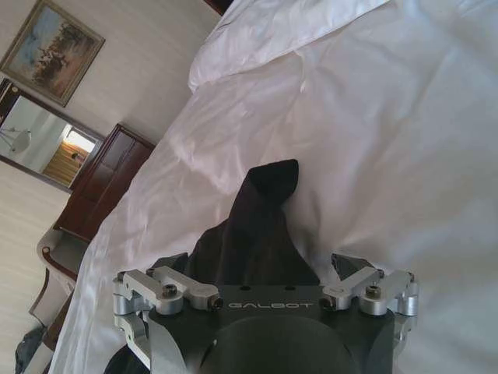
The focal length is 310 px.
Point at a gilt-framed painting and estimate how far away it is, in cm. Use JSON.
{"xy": [52, 51], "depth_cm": 293.0}
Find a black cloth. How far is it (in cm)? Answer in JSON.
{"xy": [250, 249], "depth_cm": 26.6}
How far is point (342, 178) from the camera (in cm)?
24.9
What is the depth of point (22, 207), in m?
3.16
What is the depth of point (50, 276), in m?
3.31
